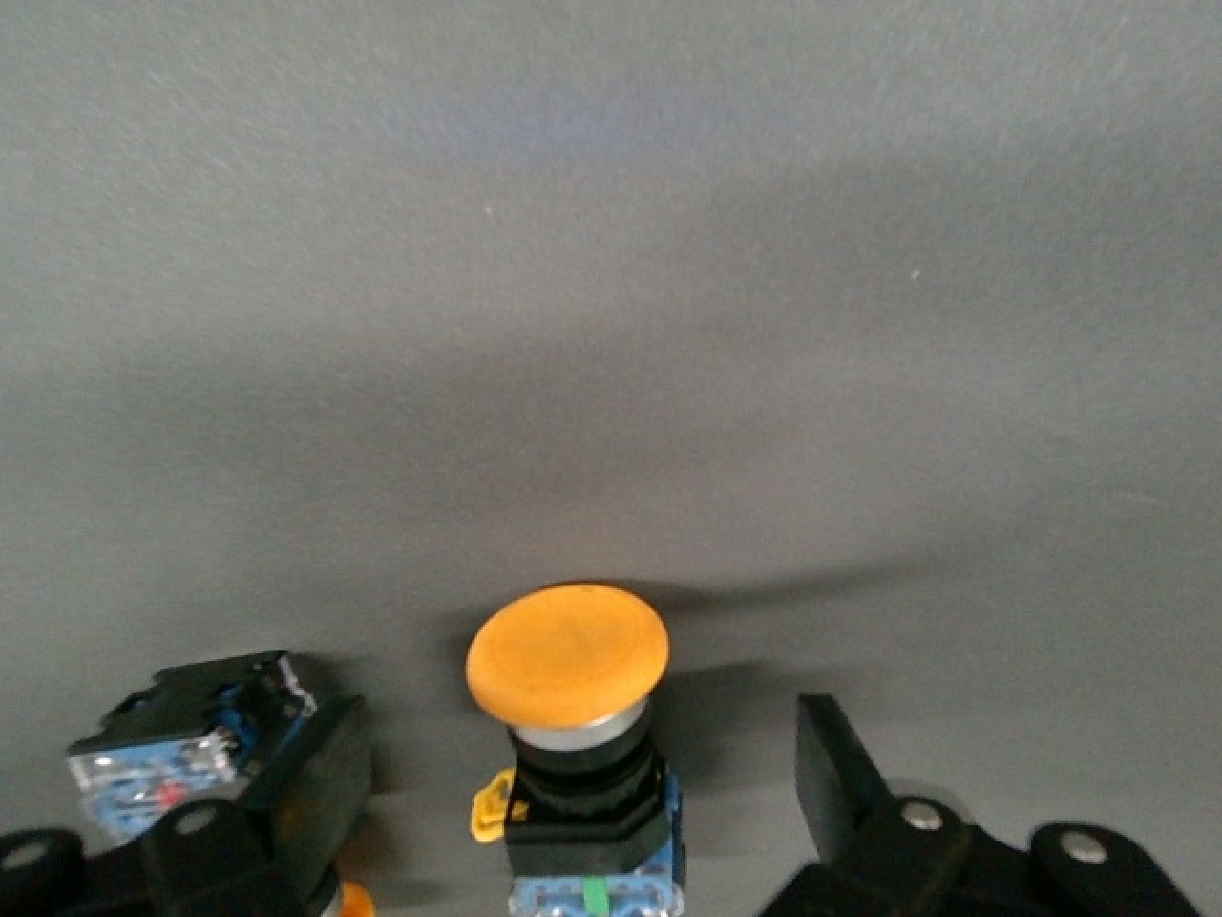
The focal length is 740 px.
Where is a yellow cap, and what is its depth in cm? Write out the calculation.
Location: (566, 658)
Endpoints: (468, 657), (667, 657)
Span in the image = 667 − 468 = 199 px
True span ≈ 4.0 cm
Distance = focal length × true span / span in the image = 740 × 4.0 / 199 = 14.9 cm
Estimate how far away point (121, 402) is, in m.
0.152
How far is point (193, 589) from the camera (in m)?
0.168
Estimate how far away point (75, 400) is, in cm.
15.2
